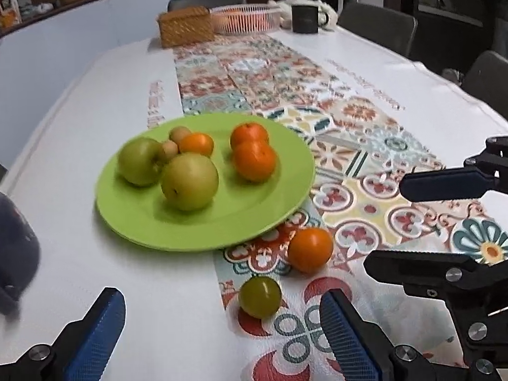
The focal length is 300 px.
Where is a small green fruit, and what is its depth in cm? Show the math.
Location: (259, 296)
Edges: (244, 314), (276, 281)
Apparent size = sqrt((276 - 244)**2 + (314 - 281)**2) = 46 px
Physical size ~ 3.0 cm
Distance = focal length * physical size / apparent size = 300 * 3.0 / 46 = 19.6 cm
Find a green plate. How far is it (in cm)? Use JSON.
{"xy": [226, 218], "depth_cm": 25.4}
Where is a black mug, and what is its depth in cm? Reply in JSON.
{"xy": [305, 18], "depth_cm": 76.6}
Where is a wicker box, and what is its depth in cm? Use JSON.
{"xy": [185, 25], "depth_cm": 75.7}
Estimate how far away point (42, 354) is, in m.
0.072
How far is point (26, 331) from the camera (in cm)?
20.0
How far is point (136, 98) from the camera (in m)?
0.514
